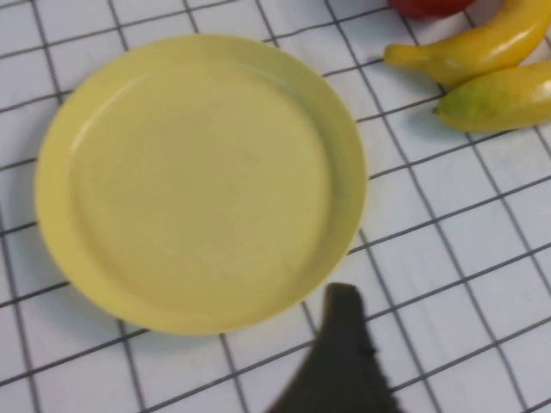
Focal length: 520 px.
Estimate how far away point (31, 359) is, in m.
0.275
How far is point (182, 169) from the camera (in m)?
0.319
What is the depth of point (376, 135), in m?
0.339
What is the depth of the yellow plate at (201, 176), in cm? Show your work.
Real span ≈ 18.8 cm
Opposite edges: (43, 232), (357, 136)
Span in pixels = √((357 - 43)² + (232 - 136)²) = 328 px
Distance = focal length × real span / span in pixels = 520 × 18.8 / 328 = 29.8 cm
